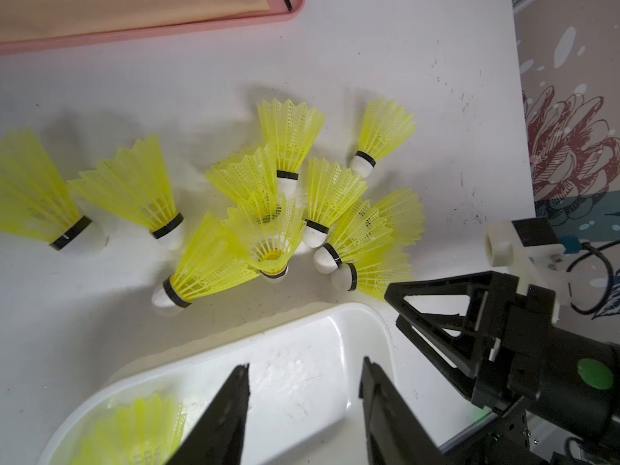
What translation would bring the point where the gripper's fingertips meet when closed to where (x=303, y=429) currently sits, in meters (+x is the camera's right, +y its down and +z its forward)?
(-0.006, 0.133, 0.163)

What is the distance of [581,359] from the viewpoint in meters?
0.158

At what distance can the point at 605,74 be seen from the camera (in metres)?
0.462

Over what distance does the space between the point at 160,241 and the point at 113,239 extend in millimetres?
37

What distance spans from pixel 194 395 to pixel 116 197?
0.160 m

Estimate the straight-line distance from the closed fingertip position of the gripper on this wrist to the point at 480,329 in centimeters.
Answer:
13.2

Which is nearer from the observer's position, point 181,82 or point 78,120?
point 78,120

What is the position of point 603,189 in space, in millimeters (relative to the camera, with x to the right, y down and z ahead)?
(541, -75, 479)

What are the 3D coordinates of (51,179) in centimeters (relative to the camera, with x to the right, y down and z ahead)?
(-16.5, -3.1, 16.5)

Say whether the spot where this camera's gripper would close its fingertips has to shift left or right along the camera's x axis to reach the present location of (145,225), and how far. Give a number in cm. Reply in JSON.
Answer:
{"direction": "left", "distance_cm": 11.9}

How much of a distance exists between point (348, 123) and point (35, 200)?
281mm

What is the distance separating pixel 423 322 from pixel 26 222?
27.4cm

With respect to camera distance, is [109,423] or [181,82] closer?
[109,423]

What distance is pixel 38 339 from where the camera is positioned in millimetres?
178

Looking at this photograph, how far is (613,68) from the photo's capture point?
1.487 feet

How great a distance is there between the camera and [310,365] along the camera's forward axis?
10.48 inches

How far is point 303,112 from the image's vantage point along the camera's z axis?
0.715 feet

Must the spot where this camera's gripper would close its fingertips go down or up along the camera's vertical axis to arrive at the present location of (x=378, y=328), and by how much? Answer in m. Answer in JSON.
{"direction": "down", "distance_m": 0.032}

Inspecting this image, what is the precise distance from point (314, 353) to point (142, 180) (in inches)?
8.35

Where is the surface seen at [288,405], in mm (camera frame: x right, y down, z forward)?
(-21, 156, 254)

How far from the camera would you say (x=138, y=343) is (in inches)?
7.99

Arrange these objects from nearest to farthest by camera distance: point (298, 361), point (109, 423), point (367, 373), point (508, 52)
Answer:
point (367, 373)
point (109, 423)
point (298, 361)
point (508, 52)

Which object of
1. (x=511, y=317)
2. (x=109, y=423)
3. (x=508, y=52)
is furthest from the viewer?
(x=508, y=52)

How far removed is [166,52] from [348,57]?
20.2cm

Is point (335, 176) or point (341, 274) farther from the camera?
point (341, 274)

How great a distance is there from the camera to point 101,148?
0.197m

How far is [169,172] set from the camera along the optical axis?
21.7cm
